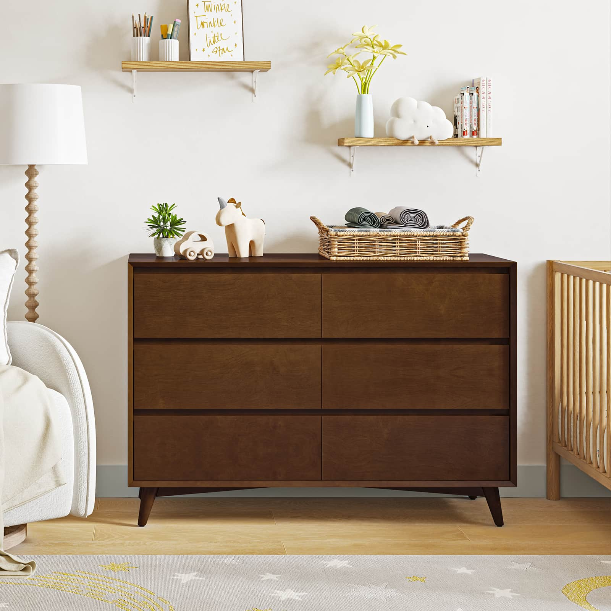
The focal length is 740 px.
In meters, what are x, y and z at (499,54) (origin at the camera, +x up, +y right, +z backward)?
(0.93, 0.72, -2.73)

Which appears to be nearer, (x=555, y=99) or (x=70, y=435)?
(x=70, y=435)

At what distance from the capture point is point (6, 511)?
1992 millimetres

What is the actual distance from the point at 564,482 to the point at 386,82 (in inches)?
64.9

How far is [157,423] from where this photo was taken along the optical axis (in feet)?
7.83

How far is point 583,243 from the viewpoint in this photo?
2.81 meters

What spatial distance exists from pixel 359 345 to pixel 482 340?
0.41 meters

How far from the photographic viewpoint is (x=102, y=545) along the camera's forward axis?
2.29m

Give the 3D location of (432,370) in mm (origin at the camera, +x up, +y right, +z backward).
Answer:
(-213, 413, -2404)

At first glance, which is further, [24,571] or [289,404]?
[289,404]

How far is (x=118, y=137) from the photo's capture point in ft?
8.84

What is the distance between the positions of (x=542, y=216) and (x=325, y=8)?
3.66 ft

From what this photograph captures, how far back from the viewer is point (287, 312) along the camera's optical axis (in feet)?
7.78

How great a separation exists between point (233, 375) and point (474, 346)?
788mm

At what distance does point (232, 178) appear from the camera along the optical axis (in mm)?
2730

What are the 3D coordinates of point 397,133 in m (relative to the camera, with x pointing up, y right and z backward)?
(0.61, 0.33, -2.61)

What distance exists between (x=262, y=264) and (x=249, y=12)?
99cm

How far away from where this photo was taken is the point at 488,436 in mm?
2428

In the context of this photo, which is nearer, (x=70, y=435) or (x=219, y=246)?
(x=70, y=435)

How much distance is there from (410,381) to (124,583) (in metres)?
1.06

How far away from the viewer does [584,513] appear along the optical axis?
2621mm
